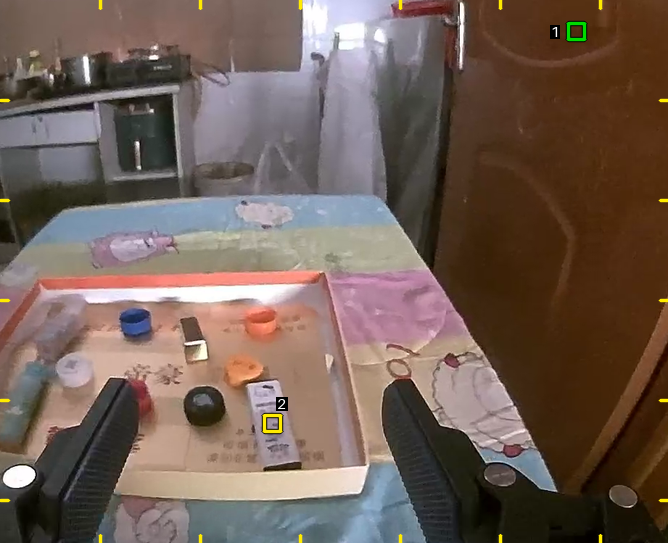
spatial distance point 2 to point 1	66cm
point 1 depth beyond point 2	24cm
